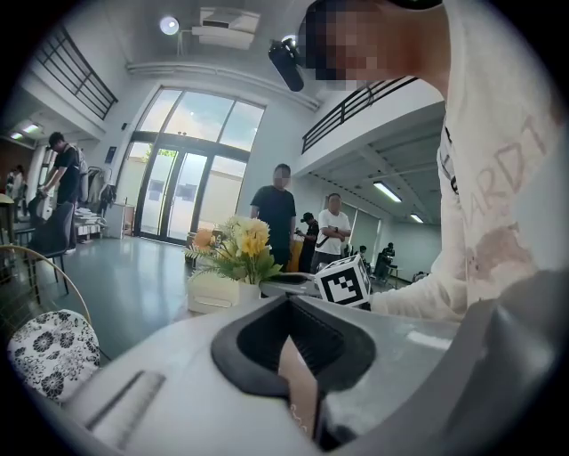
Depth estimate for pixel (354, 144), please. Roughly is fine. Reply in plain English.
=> Maybe 1.6 m.
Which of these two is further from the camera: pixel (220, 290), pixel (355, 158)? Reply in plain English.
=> My answer is pixel (355, 158).
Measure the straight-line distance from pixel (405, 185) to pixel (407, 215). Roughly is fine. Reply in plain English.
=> 2.5 m or so.
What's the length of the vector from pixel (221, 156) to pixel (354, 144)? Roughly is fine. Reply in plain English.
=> Somewhere around 2.9 m.
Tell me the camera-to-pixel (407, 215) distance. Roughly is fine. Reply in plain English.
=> Its depth is about 3.9 m.
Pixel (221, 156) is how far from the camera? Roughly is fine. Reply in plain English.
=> Depth: 2.9 m.
